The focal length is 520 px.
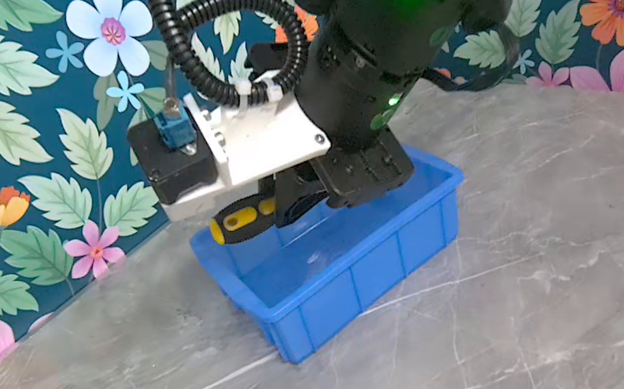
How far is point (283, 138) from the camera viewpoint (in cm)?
29.5

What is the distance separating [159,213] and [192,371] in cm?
25.9

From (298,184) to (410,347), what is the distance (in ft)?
0.488

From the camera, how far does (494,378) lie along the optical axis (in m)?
0.331

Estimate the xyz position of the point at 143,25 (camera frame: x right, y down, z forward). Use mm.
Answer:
(-173, -163, 590)

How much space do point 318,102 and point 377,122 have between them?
0.035m

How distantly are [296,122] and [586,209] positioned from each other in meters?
0.296

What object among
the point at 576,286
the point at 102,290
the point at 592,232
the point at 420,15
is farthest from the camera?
the point at 102,290

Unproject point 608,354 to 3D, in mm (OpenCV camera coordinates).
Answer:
(198, 100, 320)

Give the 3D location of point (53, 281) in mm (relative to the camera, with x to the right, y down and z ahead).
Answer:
(-260, 86, 561)

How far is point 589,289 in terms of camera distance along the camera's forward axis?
0.369 m

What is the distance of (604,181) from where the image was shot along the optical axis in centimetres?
46.7

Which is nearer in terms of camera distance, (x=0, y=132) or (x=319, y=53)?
(x=319, y=53)

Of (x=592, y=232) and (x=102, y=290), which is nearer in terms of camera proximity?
(x=592, y=232)

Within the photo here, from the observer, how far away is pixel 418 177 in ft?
1.426

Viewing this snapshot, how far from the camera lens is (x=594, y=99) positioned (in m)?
0.593

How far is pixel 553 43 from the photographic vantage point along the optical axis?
641 mm

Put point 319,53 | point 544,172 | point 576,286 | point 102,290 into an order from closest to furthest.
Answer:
point 319,53 < point 576,286 < point 544,172 < point 102,290

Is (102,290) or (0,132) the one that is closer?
(0,132)

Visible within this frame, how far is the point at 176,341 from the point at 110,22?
0.310 m

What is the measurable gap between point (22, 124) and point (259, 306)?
305 mm

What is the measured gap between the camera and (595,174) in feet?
1.574

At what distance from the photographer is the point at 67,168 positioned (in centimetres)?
55.5
